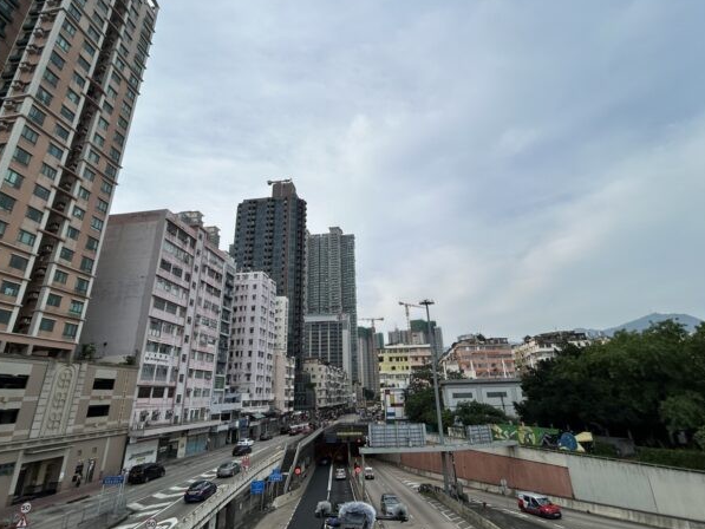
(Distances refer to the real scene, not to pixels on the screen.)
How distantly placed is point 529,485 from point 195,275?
57.7 m

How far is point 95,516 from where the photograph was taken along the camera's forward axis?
3054cm

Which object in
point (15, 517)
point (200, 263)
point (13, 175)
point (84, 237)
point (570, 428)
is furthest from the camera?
point (200, 263)

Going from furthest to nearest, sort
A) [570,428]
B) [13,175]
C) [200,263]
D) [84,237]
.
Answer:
[200,263] → [570,428] → [84,237] → [13,175]

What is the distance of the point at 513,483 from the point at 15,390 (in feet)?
186

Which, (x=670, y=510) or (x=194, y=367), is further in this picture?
(x=194, y=367)

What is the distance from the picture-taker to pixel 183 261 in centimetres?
6501

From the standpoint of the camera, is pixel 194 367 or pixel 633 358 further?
pixel 194 367

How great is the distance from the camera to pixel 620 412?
50.0 m

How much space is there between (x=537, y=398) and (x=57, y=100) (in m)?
76.7

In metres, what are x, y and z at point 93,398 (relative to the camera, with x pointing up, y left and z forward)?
(-15.50, 30.19, 46.13)

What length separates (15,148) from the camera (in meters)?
40.9

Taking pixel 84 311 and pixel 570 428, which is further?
pixel 570 428

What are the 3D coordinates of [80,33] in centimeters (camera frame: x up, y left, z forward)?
(3022, 3555, 4978)

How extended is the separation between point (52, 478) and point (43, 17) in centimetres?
5402

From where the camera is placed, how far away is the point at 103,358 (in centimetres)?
5385

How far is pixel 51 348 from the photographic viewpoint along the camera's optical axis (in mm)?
44704

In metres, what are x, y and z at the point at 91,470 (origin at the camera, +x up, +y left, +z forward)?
(-23.00, 29.35, 44.77)

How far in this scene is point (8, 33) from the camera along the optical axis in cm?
4829

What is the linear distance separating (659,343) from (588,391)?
10.9 meters

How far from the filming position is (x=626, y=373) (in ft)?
159

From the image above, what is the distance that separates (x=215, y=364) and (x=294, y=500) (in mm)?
27638

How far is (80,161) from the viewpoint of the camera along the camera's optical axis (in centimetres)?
4890
